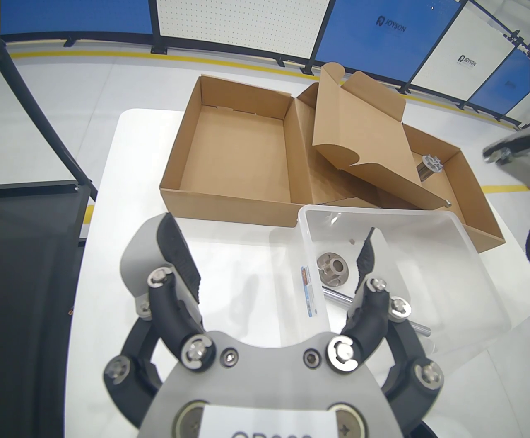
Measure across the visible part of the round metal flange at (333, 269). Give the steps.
Real size ≈ 5.7 cm
Opposite edges: (328, 252), (338, 287)
Apparent size = sqrt((338 - 328)^2 + (287 - 252)^2) = 36 px
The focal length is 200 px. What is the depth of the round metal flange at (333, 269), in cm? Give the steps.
Depth = focal length * real size / apparent size = 200 * 5.7 / 36 = 31.7 cm
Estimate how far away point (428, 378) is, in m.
0.061
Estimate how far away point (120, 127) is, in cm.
39.2
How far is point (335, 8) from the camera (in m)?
1.487
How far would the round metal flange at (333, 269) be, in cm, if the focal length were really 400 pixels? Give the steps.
Depth = focal length * real size / apparent size = 400 * 5.7 / 36 = 63.3 cm
